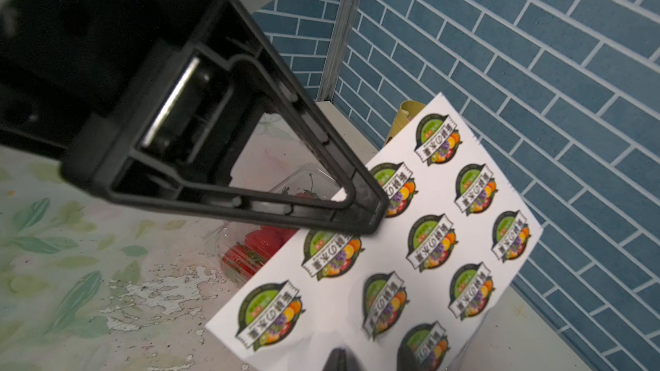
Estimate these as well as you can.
Operator: Is the sticker sheet at column 408, row 286 positioned less than 2 inches from the arm's fingertips?
Robot: yes
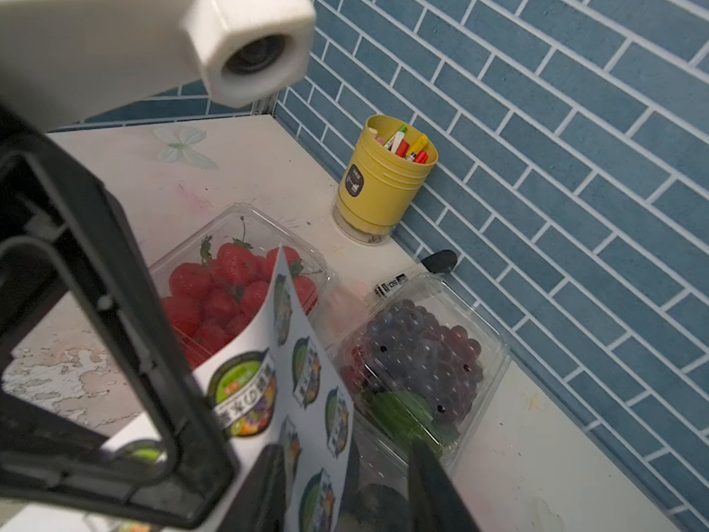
Operator: Is the strawberry box at column 210, row 275 positioned less than 20 inches from the arm's fingertips?
Robot: yes
